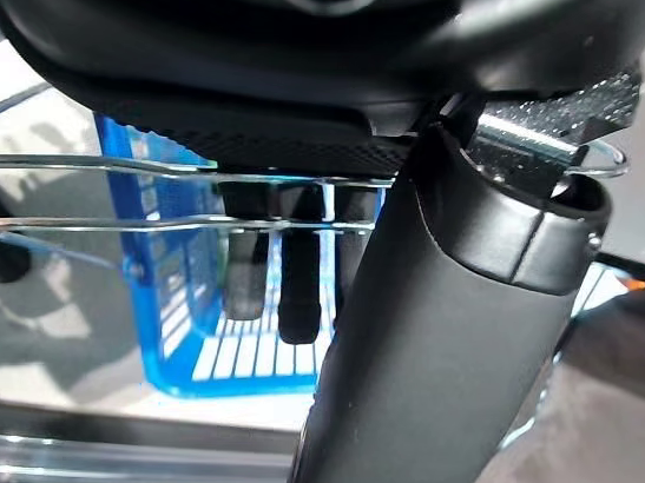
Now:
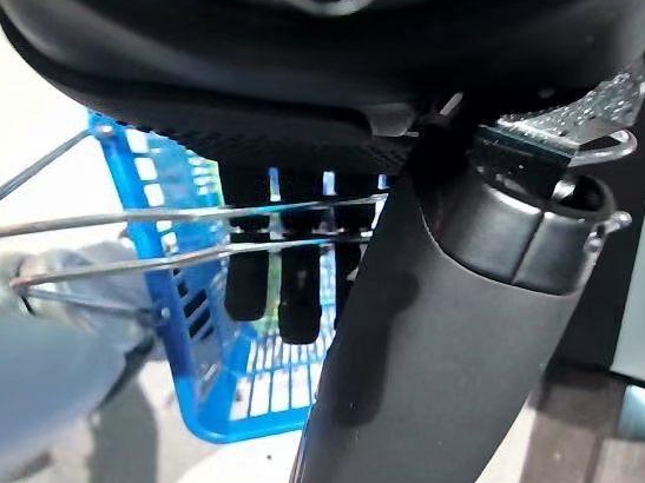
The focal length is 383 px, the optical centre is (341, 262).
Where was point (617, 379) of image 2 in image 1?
hidden
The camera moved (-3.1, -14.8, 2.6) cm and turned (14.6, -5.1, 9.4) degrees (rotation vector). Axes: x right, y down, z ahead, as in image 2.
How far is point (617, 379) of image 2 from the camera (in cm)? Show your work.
In image 1: hidden, so can't triangulate
Depth: about 68.7 cm
